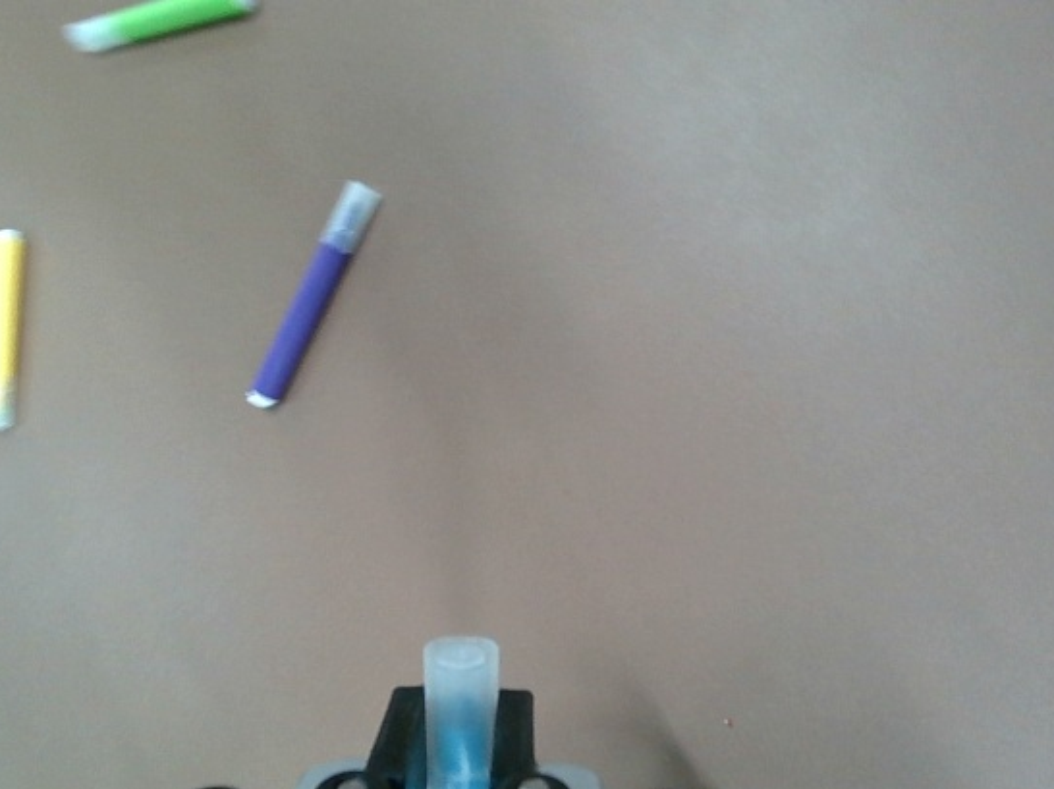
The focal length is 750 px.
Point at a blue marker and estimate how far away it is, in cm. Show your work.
Pixel: (360, 201)
Opposite edges: (257, 406), (366, 187)
Size in the image = sqrt((366 - 257)^2 + (406 - 187)^2) = 245 px
Real size: about 13.3 cm
Distance from the camera = focal length * real size / size in the image = 750 * 13.3 / 245 = 40.7 cm
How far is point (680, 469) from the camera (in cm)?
33.9
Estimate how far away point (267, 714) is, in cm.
43.2
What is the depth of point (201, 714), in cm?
45.1
